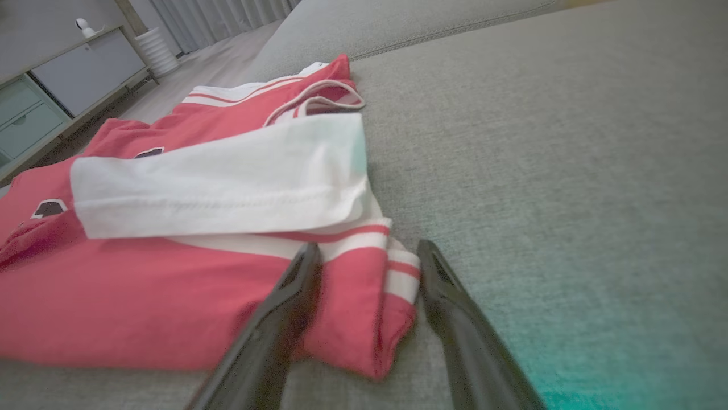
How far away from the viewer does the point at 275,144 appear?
120 mm

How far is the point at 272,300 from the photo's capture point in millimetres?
79

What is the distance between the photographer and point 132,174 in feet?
0.421

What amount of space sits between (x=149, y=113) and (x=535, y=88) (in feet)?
7.906

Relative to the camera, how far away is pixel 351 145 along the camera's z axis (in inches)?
4.56

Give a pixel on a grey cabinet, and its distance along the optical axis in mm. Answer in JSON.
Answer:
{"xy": [68, 74], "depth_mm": 1713}

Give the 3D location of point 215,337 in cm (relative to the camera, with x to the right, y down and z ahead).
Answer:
(-4.7, 3.4, 8.7)

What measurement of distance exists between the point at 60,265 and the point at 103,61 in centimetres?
285.3

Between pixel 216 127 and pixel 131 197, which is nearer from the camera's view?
pixel 131 197

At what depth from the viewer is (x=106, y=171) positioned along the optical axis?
0.417ft

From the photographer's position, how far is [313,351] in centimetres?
8.1

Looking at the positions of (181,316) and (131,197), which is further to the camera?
(131,197)

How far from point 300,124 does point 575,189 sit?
0.358 ft

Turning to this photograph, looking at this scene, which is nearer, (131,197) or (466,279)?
(466,279)

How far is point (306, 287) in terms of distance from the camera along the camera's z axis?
8.5cm

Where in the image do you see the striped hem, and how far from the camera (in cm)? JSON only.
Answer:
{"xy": [365, 241], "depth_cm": 9.5}

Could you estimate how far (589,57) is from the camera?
0.507 feet

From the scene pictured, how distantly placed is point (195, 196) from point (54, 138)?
2.420m

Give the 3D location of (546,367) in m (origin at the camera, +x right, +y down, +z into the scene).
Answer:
(0.046, 0.035, 0.069)
